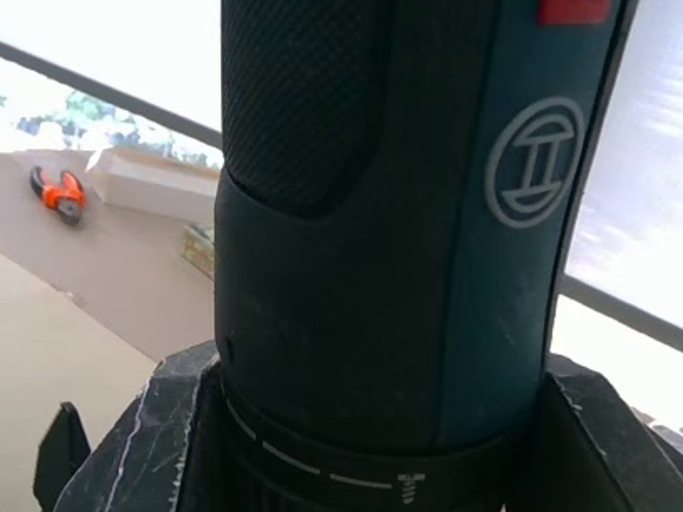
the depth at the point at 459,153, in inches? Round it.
Depth: 2 inches.
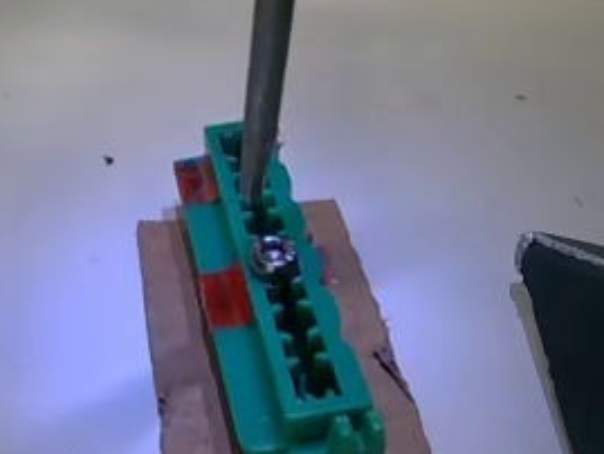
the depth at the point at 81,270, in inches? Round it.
Depth: 4 inches.
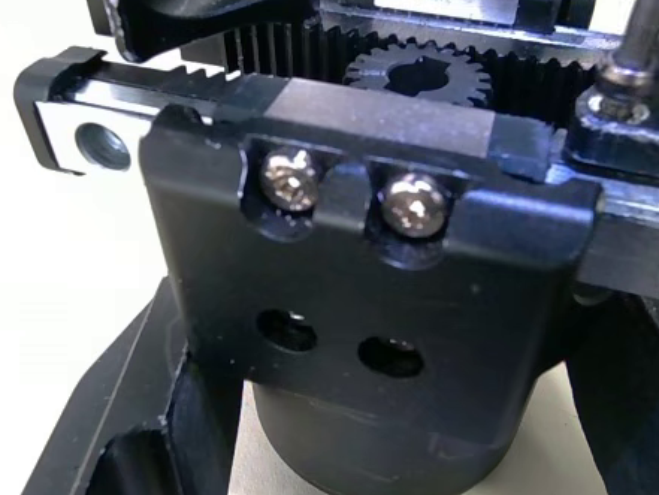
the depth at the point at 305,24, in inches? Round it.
Depth: 3 inches.
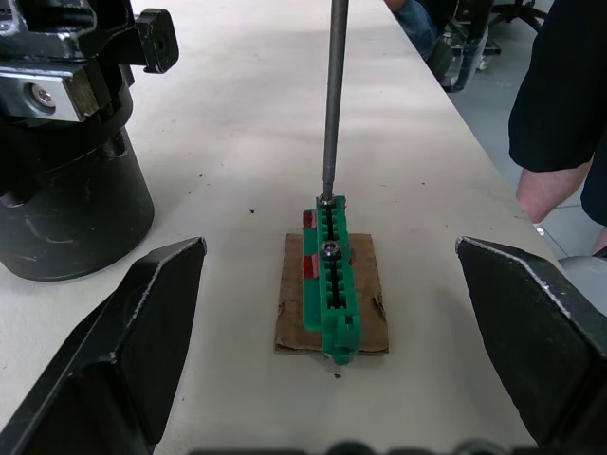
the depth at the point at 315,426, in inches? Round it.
Depth: 3 inches.
